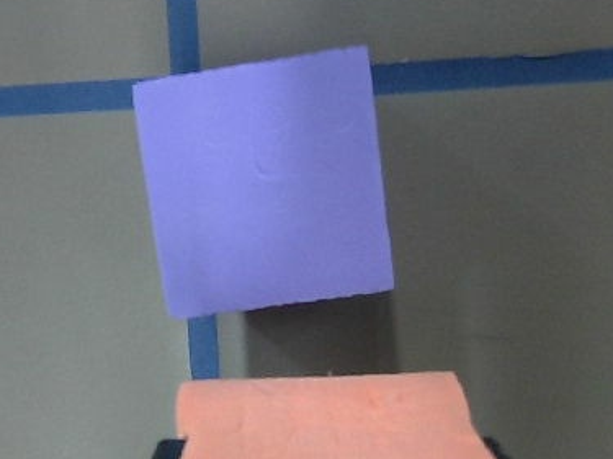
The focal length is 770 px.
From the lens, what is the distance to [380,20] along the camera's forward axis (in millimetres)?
248

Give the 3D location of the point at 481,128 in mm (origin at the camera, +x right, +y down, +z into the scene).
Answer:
(56, -32, 249)

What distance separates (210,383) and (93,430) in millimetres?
110

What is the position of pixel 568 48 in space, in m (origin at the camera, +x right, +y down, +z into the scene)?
(0.081, -0.056, 0.246)

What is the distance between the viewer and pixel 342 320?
10.06 inches

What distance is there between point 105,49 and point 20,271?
3.17 inches

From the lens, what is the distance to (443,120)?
0.25m

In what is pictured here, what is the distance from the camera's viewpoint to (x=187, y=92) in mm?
190

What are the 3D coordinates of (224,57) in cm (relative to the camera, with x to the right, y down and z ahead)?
(-2.7, -5.5, 25.1)

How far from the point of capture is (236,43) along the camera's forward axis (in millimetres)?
250

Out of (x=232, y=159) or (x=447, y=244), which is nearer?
(x=232, y=159)

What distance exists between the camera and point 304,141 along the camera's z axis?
0.620 ft

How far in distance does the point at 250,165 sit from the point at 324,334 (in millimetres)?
86

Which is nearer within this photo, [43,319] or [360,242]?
[360,242]

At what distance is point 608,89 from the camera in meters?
0.25

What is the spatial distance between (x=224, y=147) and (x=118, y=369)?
0.11 m

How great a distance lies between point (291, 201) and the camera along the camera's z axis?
19.0 cm

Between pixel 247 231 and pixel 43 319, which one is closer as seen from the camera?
pixel 247 231

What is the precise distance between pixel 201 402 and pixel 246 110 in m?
0.07

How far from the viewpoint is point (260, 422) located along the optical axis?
0.15 metres

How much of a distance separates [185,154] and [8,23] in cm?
10.5
